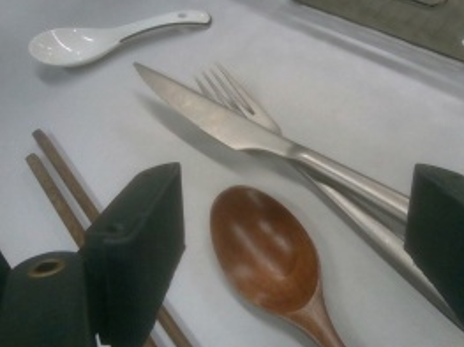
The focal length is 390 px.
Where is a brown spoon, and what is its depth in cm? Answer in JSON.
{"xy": [265, 249], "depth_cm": 17.2}
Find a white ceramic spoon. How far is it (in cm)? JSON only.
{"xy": [64, 46], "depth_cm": 28.7}
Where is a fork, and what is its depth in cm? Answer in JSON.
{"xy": [221, 87], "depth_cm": 24.9}
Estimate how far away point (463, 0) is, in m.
0.193
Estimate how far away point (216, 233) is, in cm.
18.0
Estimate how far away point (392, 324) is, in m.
0.160
